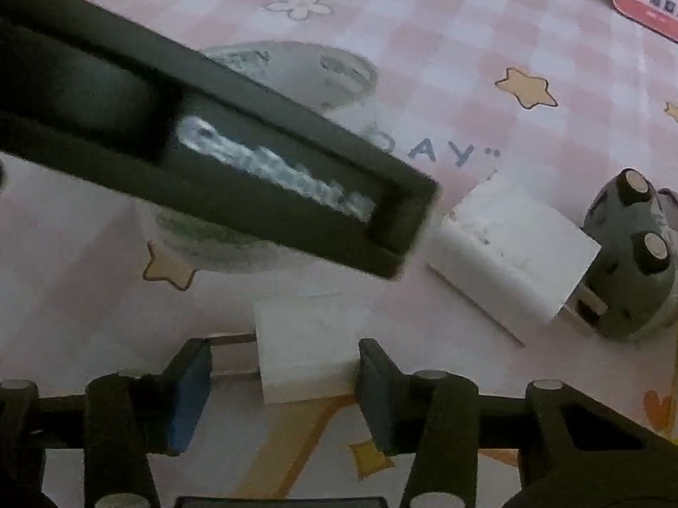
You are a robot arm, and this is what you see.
The small white plug is roughly 2.5 centimeters across.
